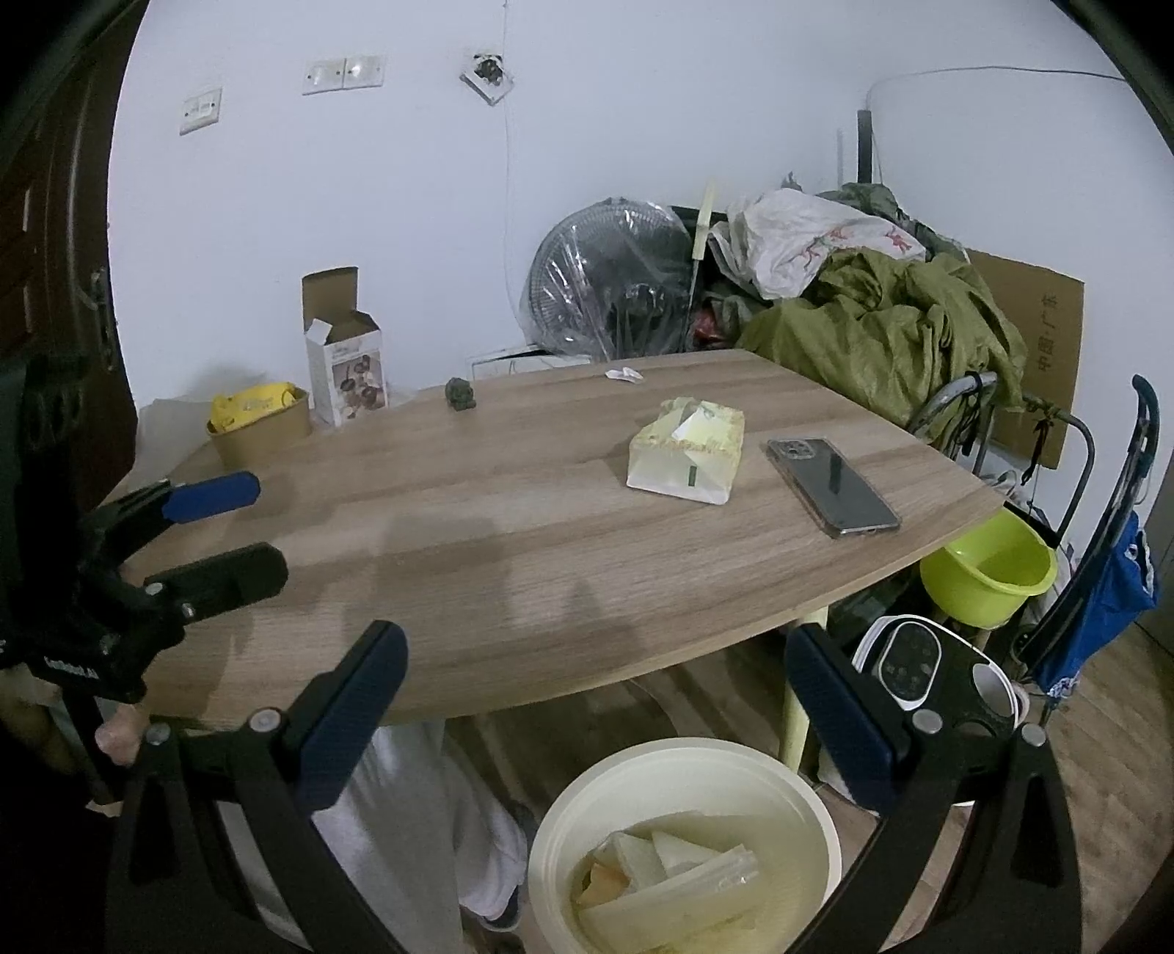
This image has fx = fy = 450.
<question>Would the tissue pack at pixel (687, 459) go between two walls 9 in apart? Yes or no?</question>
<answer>Yes</answer>
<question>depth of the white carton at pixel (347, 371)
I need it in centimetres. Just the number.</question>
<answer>53.9</answer>
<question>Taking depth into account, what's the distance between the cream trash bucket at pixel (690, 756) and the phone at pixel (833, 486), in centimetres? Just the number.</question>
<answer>27.2</answer>
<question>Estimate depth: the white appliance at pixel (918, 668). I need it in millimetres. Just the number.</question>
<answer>577</answer>
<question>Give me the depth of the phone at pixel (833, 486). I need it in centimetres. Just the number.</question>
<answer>37.8</answer>
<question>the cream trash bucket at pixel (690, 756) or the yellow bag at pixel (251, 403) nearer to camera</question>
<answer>cream trash bucket</answer>
